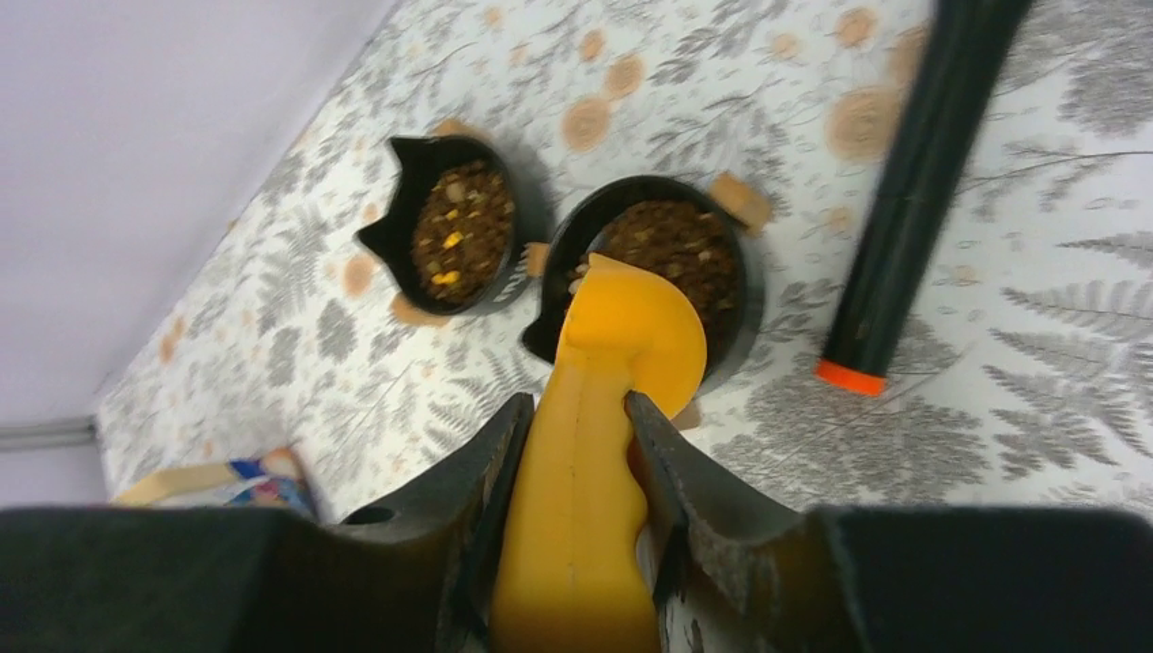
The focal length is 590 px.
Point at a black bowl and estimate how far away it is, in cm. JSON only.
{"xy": [434, 155], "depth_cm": 42.4}
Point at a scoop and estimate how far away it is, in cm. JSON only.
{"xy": [570, 592], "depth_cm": 7.7}
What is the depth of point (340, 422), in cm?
54.4
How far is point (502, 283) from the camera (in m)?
0.388
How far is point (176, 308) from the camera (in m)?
0.736
